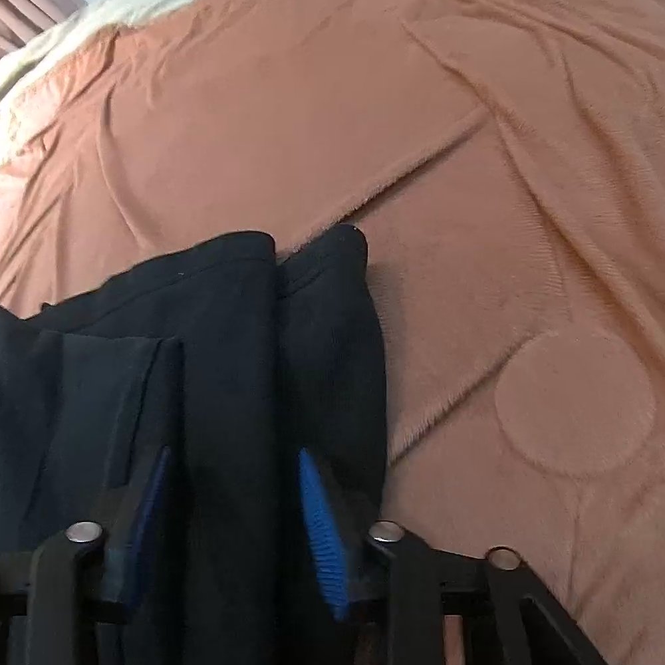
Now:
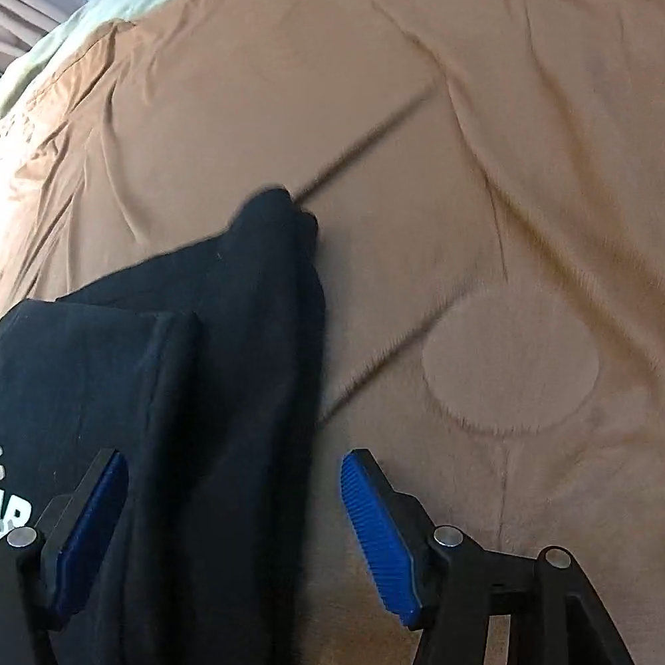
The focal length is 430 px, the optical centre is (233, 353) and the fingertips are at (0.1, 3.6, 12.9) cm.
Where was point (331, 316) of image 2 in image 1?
[393, 348]
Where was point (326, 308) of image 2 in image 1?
[385, 341]
